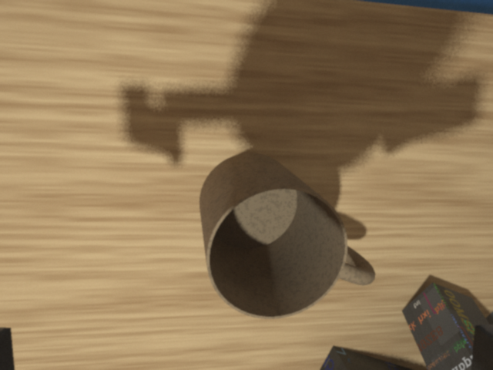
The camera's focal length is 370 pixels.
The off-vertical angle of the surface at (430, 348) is 0 degrees.
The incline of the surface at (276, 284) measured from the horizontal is 90 degrees.
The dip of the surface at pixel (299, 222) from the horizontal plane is 90 degrees.
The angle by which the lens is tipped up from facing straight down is 18 degrees.
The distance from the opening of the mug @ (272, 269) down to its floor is 0.082 meters.
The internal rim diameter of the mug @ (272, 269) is 0.070 meters.
